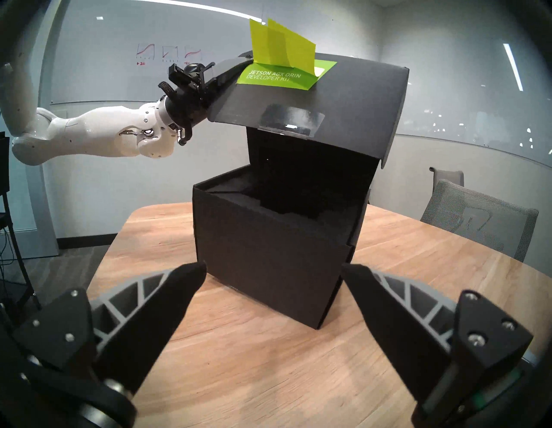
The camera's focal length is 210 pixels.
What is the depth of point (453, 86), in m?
1.826
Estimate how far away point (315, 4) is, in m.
1.896
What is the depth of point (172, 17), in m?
1.364
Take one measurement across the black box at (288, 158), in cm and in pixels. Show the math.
Actual span ≈ 38.4 cm
Edge pixels: (243, 292), (325, 54)
Apparent span = √((325 - 243)² + (292 - 54)²) = 252 px
